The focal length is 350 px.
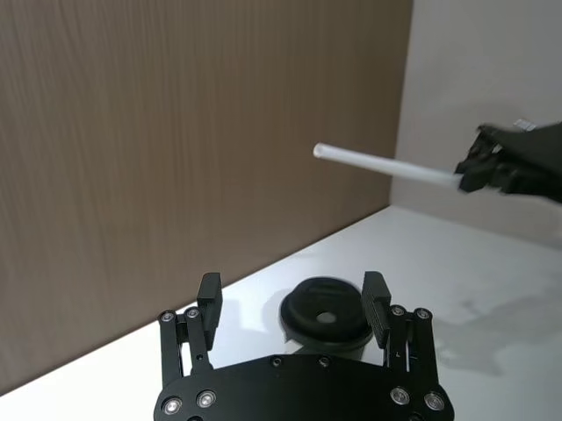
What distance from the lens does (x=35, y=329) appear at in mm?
335

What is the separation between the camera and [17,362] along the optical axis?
33.2 cm

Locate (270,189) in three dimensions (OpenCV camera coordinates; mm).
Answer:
(-15, -33, 512)

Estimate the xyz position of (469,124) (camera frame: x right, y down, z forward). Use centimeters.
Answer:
(38.7, -18.1, 70.2)

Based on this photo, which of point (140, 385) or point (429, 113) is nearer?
point (140, 385)

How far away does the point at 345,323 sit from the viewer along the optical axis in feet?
0.955

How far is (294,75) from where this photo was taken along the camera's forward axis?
48.2 centimetres

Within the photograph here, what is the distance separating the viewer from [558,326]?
1.376 ft

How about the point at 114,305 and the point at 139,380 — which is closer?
the point at 139,380

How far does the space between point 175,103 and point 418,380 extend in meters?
0.348

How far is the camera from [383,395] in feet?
0.372

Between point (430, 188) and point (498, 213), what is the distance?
0.460ft

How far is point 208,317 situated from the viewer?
0.162 metres

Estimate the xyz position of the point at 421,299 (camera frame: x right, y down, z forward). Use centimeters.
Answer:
(18.7, 11.6, 45.5)

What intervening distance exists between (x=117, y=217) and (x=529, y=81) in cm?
72.7

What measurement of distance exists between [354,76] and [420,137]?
0.261 m

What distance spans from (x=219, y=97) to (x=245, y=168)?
100 mm

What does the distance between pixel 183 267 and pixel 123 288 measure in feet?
0.249

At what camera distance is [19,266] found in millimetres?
310

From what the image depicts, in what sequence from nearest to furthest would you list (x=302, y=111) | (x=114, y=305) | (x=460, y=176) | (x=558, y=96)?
(x=460, y=176) → (x=114, y=305) → (x=302, y=111) → (x=558, y=96)

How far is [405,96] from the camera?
743mm

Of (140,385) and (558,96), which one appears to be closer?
(140,385)

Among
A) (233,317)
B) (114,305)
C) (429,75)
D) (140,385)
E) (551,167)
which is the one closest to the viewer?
(551,167)
